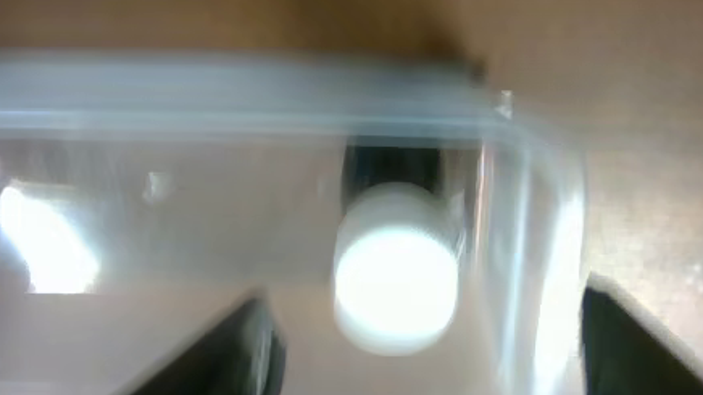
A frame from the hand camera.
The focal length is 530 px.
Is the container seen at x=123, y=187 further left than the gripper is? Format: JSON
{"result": true}
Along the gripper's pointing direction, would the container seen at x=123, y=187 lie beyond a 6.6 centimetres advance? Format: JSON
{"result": true}
